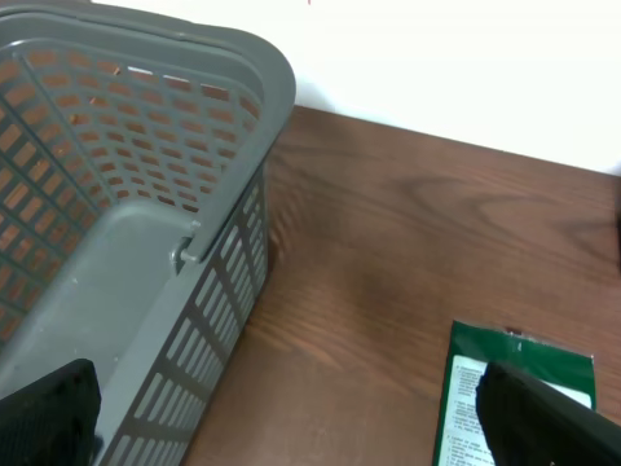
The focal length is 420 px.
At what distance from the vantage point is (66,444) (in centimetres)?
8.1

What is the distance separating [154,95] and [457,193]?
0.385m

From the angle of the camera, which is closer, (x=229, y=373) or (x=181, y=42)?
(x=181, y=42)

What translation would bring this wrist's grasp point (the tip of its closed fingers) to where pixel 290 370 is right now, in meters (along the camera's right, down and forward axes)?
(-0.015, 0.113, 0.353)

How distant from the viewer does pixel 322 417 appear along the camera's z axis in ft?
1.392

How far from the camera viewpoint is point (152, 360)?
0.190 metres

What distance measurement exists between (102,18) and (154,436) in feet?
1.015

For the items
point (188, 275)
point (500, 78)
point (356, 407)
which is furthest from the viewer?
point (500, 78)

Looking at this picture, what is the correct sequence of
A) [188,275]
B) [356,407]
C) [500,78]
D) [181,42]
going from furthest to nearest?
[500,78]
[356,407]
[181,42]
[188,275]

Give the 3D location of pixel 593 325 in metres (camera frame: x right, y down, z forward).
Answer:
(0.302, 0.099, 0.464)

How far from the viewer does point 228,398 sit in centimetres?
43.5

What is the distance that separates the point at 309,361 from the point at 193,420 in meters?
0.137

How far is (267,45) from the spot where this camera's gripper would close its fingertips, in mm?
250

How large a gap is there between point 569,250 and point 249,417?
41.3 cm

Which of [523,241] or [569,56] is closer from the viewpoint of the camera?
[569,56]

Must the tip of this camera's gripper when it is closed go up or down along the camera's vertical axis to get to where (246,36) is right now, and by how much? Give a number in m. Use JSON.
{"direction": "up", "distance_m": 0.171}

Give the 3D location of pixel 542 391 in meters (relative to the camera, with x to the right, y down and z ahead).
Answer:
(0.042, 0.029, 0.078)

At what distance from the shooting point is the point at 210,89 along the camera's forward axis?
0.346 metres

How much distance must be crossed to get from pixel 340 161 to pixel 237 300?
299 millimetres

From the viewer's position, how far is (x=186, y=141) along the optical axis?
0.404 m

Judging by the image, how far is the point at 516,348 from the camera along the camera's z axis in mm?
450

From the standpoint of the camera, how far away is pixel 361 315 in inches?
18.76

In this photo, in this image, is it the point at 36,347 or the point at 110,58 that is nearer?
the point at 110,58

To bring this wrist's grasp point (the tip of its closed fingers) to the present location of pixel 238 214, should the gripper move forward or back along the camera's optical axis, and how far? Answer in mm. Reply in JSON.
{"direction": "forward", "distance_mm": 157}

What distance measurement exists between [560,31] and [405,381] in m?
0.393

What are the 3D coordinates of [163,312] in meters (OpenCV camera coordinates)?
(-0.072, 0.039, 0.201)

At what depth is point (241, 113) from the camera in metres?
0.327
